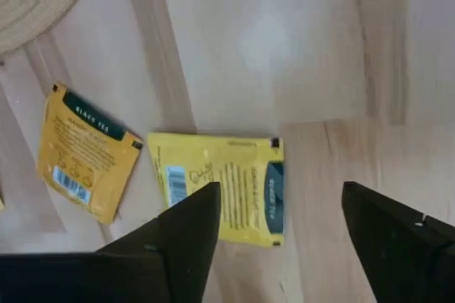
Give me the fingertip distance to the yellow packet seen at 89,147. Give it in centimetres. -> 13.0 cm.
